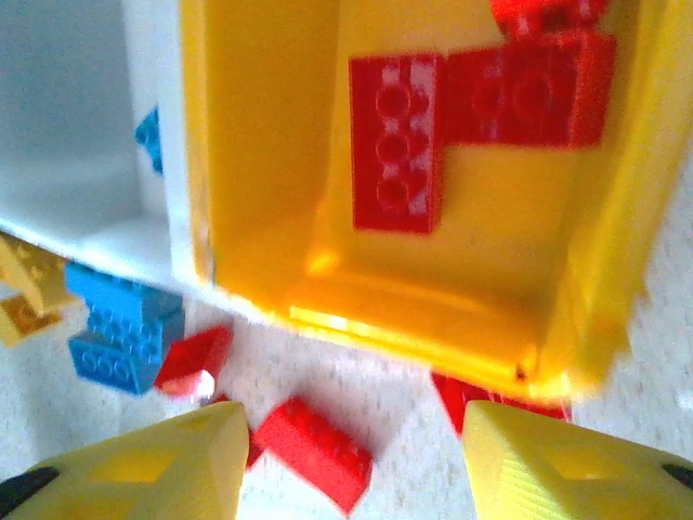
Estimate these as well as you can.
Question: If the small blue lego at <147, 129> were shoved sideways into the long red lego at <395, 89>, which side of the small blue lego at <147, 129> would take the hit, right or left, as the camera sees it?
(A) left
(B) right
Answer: B

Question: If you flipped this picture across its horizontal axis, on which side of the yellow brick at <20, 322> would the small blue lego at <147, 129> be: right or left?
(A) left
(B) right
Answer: B

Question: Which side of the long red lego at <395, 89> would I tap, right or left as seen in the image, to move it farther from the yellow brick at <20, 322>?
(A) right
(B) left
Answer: B

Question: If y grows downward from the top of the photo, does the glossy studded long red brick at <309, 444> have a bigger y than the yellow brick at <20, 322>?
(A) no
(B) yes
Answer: B

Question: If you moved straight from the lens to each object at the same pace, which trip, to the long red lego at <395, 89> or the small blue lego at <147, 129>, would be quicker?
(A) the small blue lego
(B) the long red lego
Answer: B

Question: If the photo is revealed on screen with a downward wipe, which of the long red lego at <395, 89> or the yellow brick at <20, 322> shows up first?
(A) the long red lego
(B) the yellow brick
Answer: A

